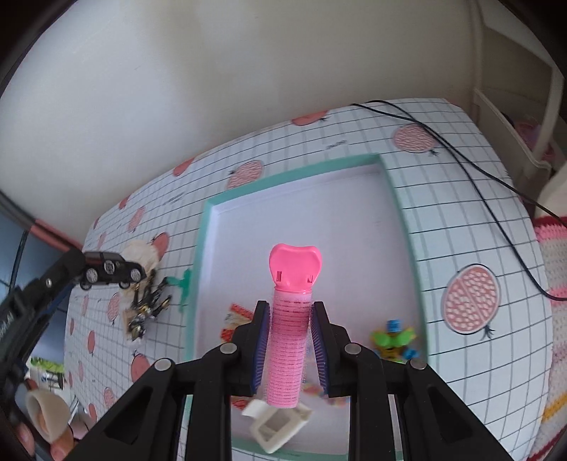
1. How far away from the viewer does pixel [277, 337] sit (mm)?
110 millimeters
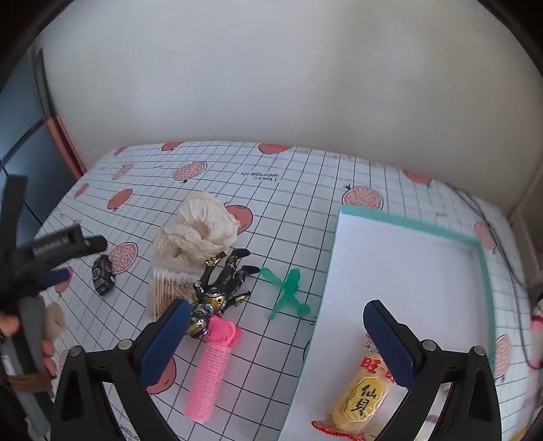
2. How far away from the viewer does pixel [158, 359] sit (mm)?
63 millimeters
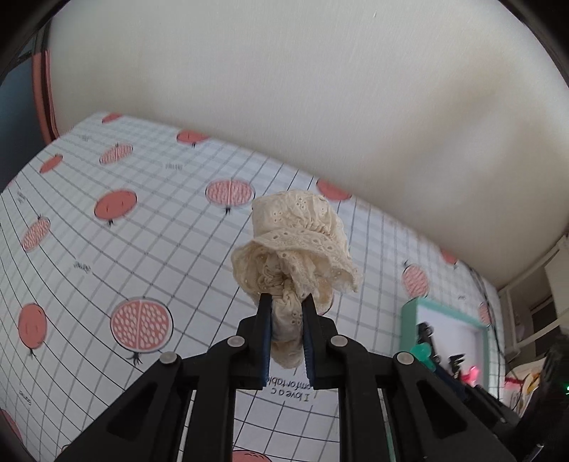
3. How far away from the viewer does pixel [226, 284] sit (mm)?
230 millimeters
